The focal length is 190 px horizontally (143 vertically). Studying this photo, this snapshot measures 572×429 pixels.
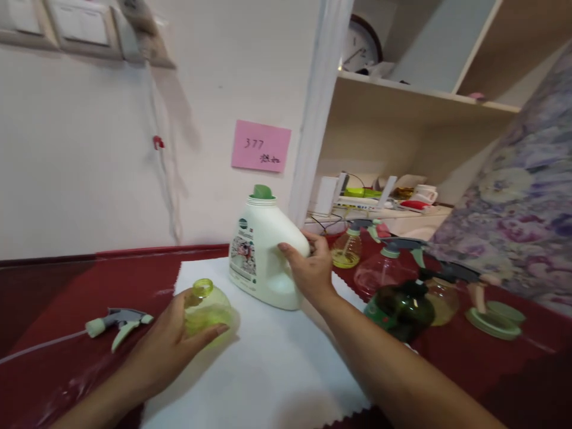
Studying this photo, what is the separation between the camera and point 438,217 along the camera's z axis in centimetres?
90.9

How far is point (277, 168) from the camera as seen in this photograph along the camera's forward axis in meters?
0.503

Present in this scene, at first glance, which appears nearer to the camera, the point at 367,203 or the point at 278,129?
the point at 278,129

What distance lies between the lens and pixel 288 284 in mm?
342

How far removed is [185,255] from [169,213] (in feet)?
0.551

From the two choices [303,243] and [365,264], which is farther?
[365,264]

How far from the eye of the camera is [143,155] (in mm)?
392

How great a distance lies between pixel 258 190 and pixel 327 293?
0.237m

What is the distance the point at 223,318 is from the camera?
0.306 metres

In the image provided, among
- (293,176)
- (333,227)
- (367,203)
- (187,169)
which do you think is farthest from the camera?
(367,203)

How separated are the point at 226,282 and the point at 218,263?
87mm

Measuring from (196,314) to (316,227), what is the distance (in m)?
0.462

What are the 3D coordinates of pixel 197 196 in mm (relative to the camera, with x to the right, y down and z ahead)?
(-230, -63, 462)

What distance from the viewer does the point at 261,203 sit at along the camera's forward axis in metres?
0.329

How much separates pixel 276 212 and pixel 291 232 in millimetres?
54

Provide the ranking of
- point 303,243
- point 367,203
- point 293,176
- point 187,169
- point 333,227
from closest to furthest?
1. point 303,243
2. point 187,169
3. point 293,176
4. point 333,227
5. point 367,203

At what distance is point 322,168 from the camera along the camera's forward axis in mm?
1132

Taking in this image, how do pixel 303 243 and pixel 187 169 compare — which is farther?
pixel 187 169

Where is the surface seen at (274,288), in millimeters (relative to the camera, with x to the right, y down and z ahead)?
(-22, 182, 346)

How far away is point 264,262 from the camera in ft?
1.114

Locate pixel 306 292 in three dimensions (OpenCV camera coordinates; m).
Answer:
(0.029, 0.149, 0.276)

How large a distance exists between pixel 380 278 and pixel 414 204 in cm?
62.9

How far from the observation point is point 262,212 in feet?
1.062
